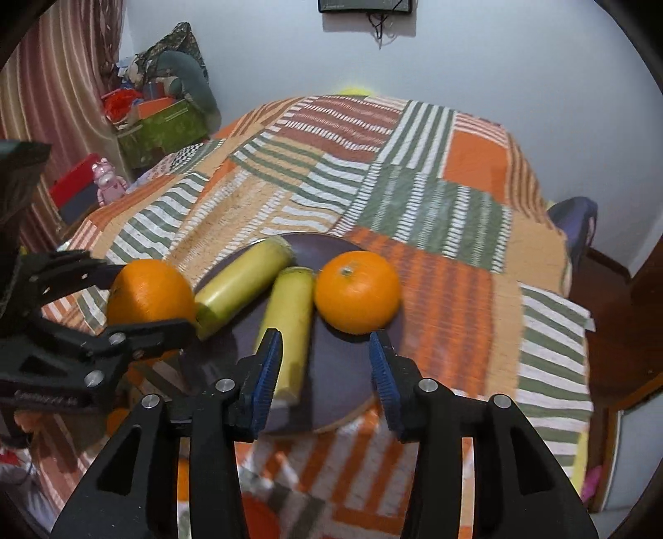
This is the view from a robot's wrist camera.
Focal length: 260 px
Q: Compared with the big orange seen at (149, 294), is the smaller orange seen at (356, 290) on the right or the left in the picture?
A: right
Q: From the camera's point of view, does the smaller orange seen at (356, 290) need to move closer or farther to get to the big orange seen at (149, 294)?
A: closer
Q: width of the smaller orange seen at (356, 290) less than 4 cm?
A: no
